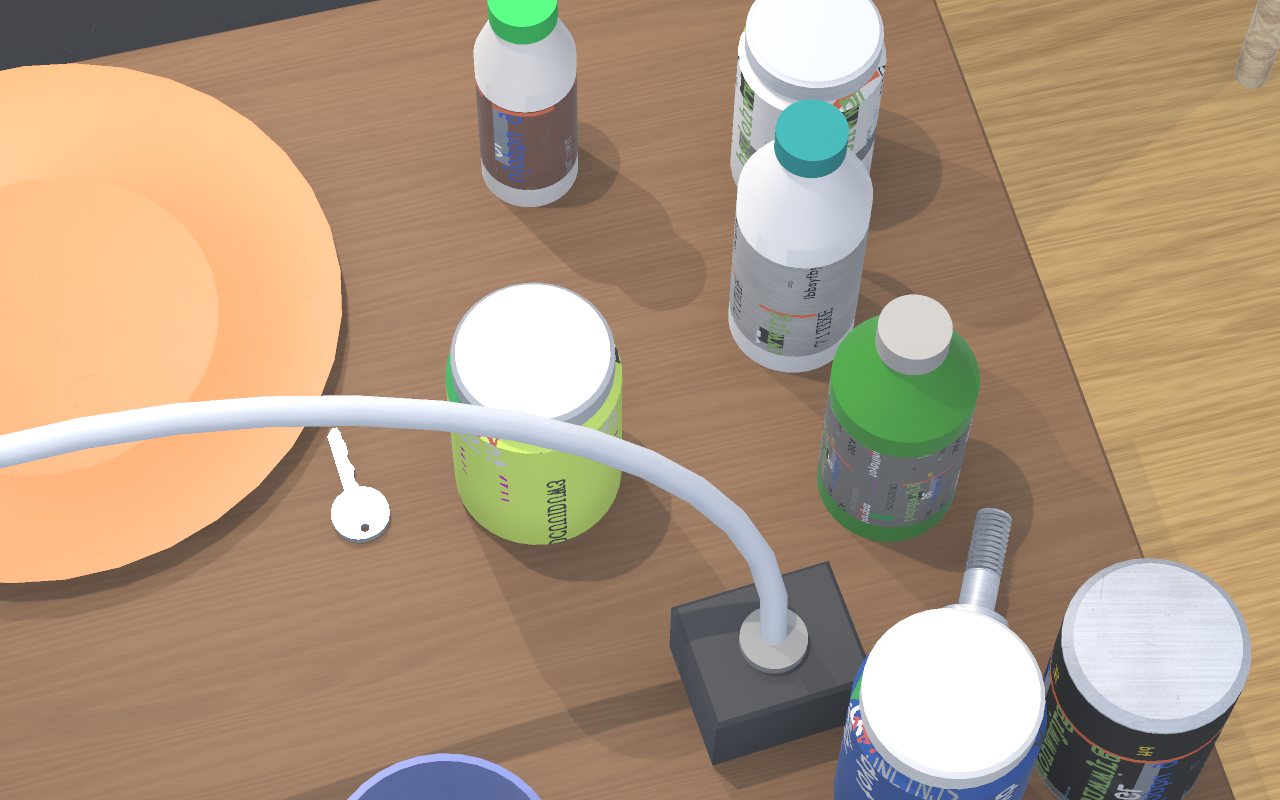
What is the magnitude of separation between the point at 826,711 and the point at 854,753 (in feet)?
0.24

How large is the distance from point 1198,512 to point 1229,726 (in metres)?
0.17

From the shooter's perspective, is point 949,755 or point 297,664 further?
point 297,664

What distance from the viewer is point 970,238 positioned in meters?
1.34

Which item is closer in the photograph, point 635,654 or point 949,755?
point 949,755

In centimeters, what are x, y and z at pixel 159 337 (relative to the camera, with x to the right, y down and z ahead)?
(-21.7, -2.8, 130.3)

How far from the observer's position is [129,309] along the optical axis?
4.295 ft

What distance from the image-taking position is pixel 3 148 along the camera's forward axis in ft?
4.41

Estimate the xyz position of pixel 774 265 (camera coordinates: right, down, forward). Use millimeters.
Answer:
(57, -57, 1224)

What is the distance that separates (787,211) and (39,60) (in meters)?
0.56

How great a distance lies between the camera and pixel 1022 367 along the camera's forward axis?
1.30 m

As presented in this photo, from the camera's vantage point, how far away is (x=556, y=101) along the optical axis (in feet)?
4.17

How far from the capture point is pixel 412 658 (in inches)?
48.62

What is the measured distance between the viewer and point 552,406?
1164mm

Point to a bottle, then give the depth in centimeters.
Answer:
(526, 102), 126.5 centimeters

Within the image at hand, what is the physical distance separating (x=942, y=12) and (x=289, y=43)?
110.9 cm

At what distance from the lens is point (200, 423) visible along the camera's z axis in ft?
3.33
